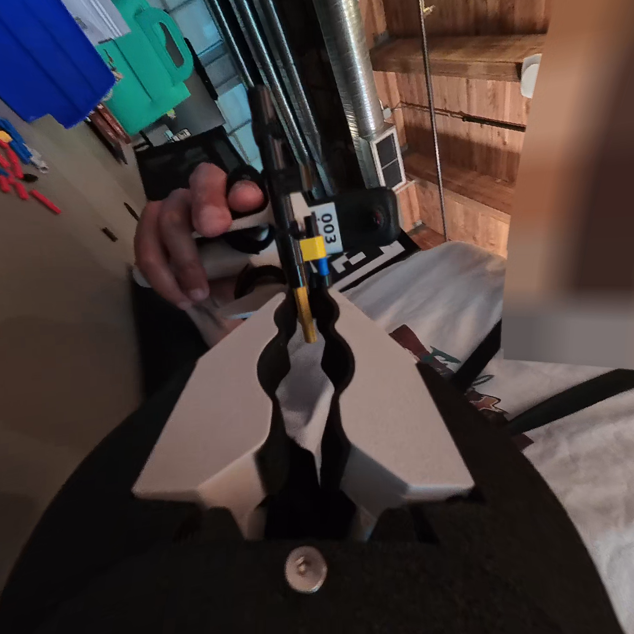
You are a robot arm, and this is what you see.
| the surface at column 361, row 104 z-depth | 364.3 centimetres |
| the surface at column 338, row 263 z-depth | 81.9 centimetres |
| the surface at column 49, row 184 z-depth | 30.8 centimetres |
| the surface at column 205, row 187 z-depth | 18.1 centimetres |
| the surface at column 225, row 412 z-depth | 7.9 centimetres |
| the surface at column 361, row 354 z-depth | 9.9 centimetres |
